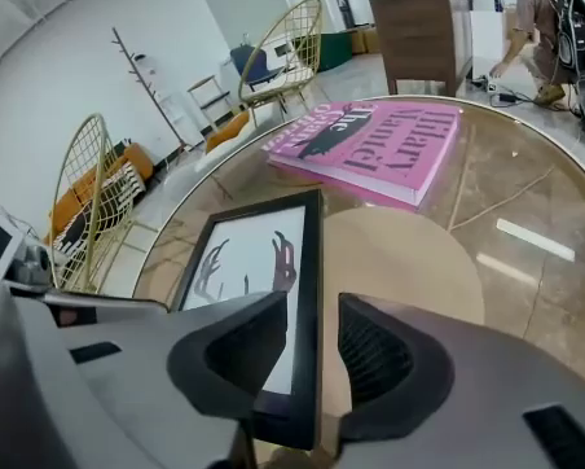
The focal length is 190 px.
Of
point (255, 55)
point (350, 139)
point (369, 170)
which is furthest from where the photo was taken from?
point (255, 55)

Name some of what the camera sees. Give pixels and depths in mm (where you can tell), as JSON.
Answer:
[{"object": "person", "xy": [537, 4]}, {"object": "wooden cabinet", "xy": [422, 34], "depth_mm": 548}, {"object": "pink book", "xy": [375, 148], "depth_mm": 171}]

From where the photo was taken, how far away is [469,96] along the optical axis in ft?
2.59

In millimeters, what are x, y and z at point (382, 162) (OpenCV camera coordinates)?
(81, -63, 157)

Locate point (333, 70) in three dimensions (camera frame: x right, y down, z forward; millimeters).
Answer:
(600, -2546, 2352)

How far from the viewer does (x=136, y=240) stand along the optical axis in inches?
56.32

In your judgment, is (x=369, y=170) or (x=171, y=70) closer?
(x=369, y=170)

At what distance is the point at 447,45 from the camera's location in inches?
20.14

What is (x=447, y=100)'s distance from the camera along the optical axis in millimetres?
209

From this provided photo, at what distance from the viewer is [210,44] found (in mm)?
1851

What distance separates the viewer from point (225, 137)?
3.191 feet

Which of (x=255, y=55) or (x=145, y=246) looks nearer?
(x=255, y=55)

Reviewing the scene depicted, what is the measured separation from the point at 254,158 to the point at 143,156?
2.57 m

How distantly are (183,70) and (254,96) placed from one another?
2.42 metres

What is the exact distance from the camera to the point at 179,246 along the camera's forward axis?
0.927 feet

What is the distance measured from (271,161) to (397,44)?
1.20 meters

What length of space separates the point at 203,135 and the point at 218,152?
2.21 meters

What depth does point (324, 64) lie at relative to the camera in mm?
2428
